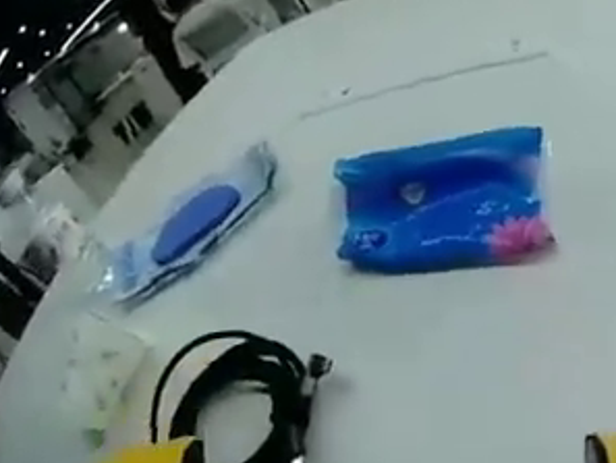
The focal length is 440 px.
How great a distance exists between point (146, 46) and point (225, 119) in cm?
336.0

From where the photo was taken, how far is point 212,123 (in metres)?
0.710

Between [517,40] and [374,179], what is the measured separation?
0.271 metres

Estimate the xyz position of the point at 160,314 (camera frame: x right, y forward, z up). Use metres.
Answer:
(-0.134, 0.374, -0.071)

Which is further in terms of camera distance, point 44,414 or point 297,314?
point 44,414

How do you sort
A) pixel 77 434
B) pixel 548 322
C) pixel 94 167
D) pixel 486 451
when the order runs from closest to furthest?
1. pixel 486 451
2. pixel 548 322
3. pixel 77 434
4. pixel 94 167

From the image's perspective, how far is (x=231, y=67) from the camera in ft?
3.312

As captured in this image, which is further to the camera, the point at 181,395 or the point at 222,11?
the point at 222,11

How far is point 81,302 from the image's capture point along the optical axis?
1.676 feet

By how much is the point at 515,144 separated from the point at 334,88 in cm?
34.3

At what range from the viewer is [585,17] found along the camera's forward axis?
1.199 ft

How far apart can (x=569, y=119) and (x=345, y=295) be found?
0.203m

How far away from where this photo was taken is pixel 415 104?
1.284ft

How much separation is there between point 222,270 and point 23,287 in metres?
0.762

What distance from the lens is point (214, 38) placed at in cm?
272.0

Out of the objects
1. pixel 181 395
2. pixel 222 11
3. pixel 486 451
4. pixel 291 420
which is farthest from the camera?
pixel 222 11

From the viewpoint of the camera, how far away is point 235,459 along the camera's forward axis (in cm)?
22.1

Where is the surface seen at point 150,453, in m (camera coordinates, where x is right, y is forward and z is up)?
(-0.039, 0.089, -0.050)

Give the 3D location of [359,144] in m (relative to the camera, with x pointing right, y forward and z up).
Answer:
(0.045, 0.390, 0.079)

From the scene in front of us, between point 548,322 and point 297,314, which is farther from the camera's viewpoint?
point 297,314

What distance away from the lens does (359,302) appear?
255mm

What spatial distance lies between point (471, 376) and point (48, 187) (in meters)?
2.189

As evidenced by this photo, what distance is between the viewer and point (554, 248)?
20.4 centimetres
